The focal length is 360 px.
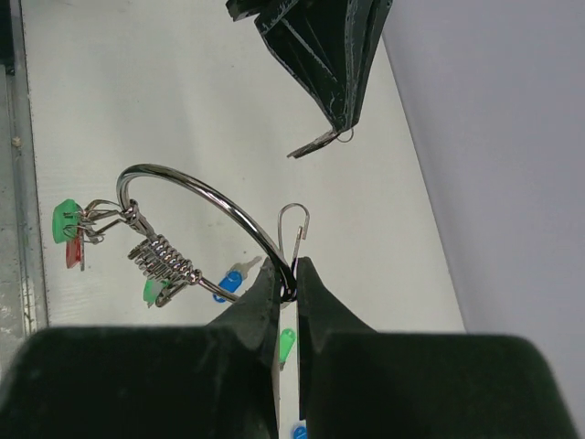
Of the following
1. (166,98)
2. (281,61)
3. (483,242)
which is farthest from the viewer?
(483,242)

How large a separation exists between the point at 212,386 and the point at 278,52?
22.0 cm

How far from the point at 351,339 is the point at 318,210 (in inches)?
22.15

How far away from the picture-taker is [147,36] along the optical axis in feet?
1.64

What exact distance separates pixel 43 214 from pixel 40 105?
0.13 m

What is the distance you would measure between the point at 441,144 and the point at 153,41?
1.961ft

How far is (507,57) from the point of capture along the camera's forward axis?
0.65 meters

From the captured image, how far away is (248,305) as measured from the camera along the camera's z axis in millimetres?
91

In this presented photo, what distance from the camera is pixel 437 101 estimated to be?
30.50 inches

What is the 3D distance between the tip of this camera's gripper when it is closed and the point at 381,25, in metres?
0.14

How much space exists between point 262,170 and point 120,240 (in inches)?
9.10

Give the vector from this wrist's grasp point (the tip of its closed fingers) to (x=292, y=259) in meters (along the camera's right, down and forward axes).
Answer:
(0.000, 0.038, 0.386)

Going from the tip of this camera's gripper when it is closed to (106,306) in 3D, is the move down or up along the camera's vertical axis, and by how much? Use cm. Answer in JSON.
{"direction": "down", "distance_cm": 7.5}

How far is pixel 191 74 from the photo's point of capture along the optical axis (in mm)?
524

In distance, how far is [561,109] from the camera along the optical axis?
23.35 inches

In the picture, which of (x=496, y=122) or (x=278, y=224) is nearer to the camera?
(x=278, y=224)

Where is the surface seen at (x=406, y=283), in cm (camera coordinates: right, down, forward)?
(21.2, 11.6, 66.9)

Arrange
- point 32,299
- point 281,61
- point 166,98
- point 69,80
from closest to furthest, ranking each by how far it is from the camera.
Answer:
point 281,61 < point 32,299 < point 69,80 < point 166,98

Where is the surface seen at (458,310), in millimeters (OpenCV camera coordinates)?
(344, 184, 739)

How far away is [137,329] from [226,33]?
642mm

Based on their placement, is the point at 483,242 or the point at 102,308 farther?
the point at 483,242

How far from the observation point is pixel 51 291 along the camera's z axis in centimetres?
36.5

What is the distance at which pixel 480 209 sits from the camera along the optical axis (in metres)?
0.72

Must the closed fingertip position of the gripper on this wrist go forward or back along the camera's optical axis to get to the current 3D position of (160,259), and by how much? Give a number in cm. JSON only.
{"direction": "forward", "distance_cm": 2.5}

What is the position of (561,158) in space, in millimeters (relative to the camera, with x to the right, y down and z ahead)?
(456, -108, 599)

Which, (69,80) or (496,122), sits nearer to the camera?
(69,80)

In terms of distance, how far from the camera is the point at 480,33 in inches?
27.07
